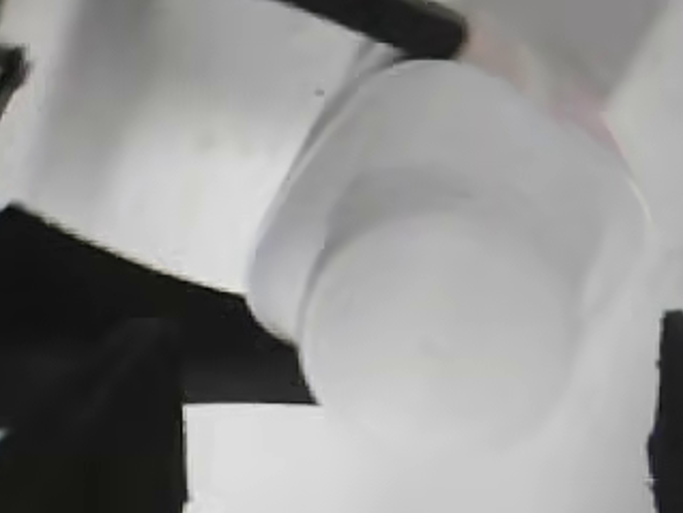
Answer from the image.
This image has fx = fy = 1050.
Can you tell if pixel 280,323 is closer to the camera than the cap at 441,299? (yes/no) No
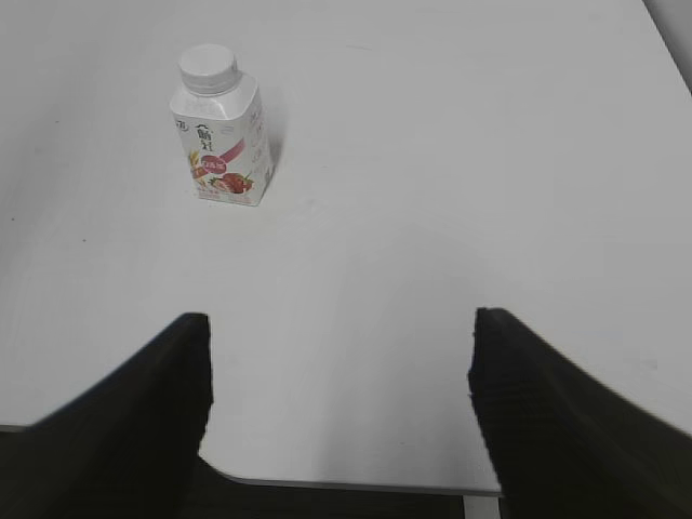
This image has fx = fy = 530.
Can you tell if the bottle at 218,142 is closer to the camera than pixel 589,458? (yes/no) No
